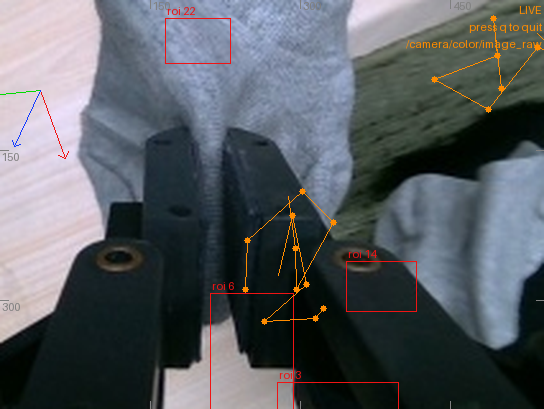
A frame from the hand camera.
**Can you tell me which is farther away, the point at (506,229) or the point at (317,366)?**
the point at (506,229)

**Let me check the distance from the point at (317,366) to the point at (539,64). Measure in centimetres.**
32.3cm

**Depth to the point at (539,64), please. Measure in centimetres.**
35.2cm

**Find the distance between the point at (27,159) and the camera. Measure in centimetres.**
32.7cm

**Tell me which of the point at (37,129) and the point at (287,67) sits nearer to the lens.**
the point at (287,67)

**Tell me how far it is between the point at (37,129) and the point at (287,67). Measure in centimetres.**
23.5cm

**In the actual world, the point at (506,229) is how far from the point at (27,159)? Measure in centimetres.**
26.5cm

